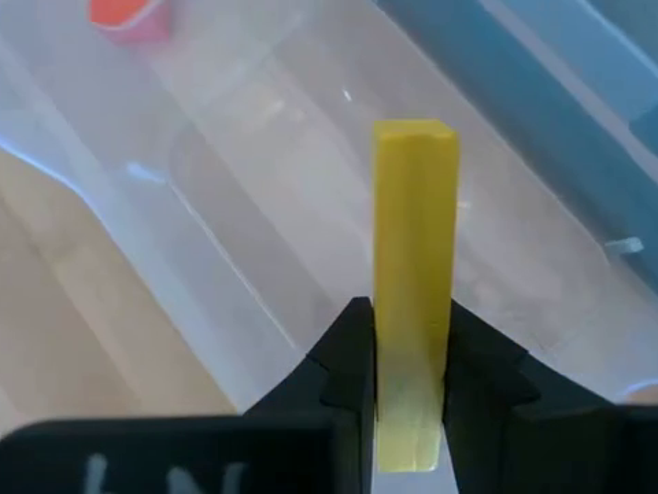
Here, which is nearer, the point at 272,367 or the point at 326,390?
the point at 326,390

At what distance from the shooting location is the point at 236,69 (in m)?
0.201

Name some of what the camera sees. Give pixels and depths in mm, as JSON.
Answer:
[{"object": "long yellow wooden bar", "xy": [414, 276], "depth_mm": 76}]

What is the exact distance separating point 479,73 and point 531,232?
6.8cm

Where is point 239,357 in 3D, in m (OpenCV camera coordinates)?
(-0.037, 0.047, 0.190)

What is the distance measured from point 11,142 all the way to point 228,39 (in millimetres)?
117

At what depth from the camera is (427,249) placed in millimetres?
74

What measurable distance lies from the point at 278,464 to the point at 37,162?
235 mm

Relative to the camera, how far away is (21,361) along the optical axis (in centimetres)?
21.2

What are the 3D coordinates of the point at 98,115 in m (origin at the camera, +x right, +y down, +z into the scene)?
(-0.108, -0.061, 0.214)

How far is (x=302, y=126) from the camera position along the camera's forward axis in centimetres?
19.2

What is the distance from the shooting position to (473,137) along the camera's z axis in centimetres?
17.5

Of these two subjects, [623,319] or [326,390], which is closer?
[326,390]

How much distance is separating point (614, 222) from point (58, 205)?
9.47 inches

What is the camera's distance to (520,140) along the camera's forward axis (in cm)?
17.1

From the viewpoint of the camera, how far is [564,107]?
15.5cm

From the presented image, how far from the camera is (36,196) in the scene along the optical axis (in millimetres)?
218

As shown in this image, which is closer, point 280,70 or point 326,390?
point 326,390
